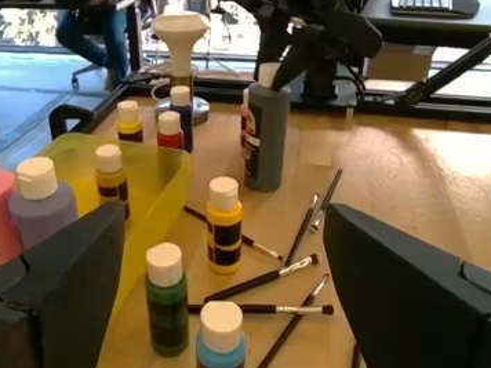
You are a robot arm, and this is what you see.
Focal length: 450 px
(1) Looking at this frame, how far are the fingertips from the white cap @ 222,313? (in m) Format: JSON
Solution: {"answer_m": 0.200}
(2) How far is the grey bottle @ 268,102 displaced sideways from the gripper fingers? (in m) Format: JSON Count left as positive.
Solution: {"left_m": -0.088}
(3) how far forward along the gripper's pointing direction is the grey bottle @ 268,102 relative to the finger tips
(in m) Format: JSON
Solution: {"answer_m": 0.408}
